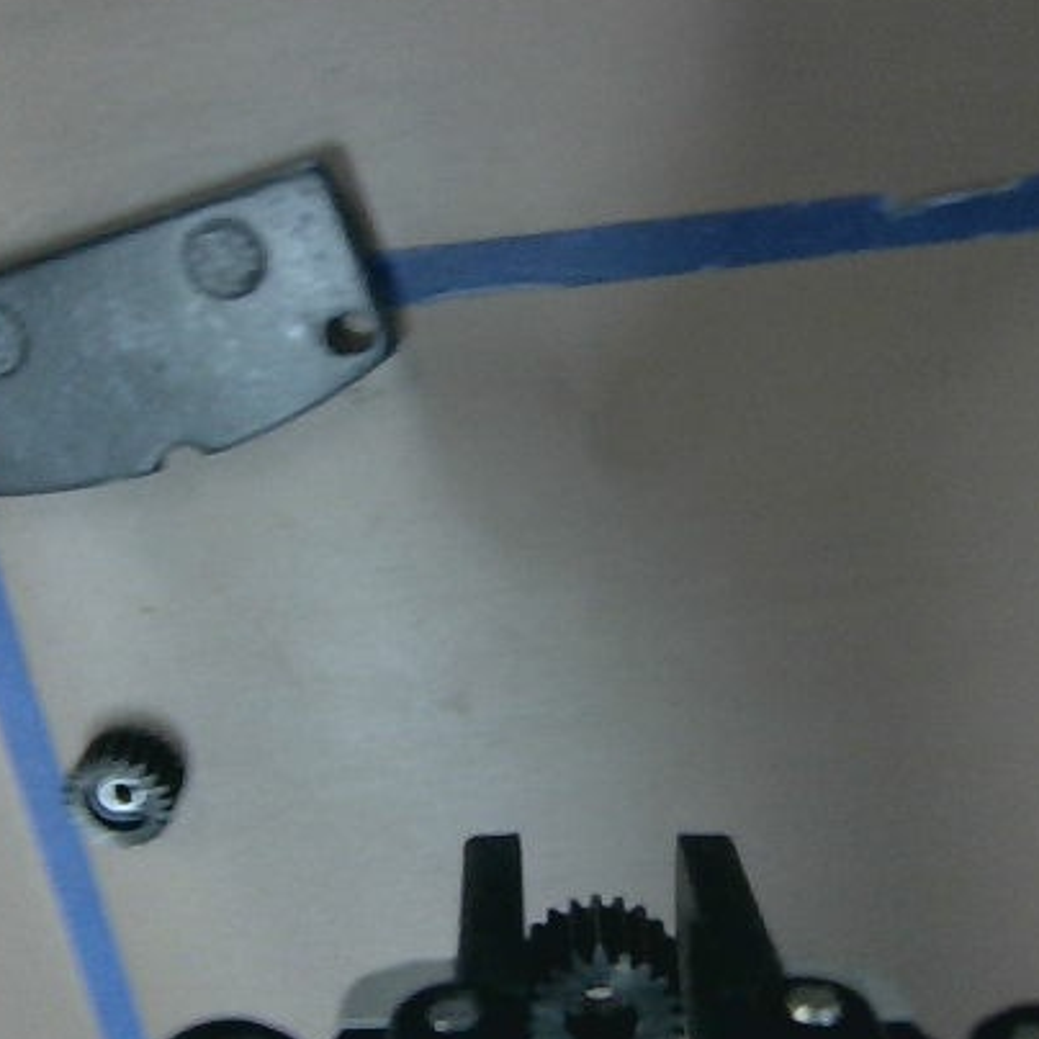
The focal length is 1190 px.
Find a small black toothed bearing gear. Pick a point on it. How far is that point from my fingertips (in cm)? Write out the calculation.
Where the fingertips would meet: pixel (598, 908), depth ≈ 16.0 cm
Small black toothed bearing gear: pixel (124, 785), depth ≈ 23.9 cm
Forward = object depth - fingertip depth = 23.9 - 16.0 = 7.9 cm
Right of the fingertips ≈ -8.9 cm
Down from the fingertips ≈ 0.4 cm
Distance = √(forward² + right² + down²) = √(7.9² + (-8.9)² + 0.4²) = 11.9 cm
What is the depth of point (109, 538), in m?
0.226
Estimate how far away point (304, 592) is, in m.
0.229
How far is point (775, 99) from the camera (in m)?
0.197
